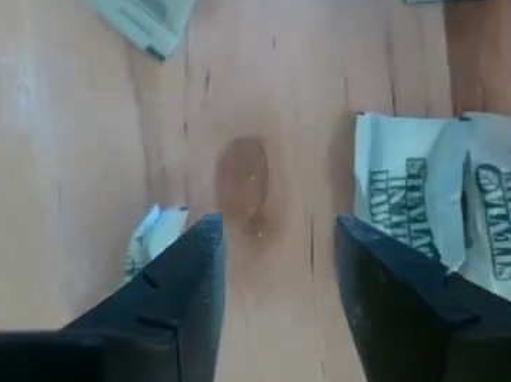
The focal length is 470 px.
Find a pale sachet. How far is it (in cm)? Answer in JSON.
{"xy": [410, 150], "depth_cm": 13.7}
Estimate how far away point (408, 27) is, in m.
0.141
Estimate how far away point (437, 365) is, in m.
0.062
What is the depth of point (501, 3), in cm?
13.8
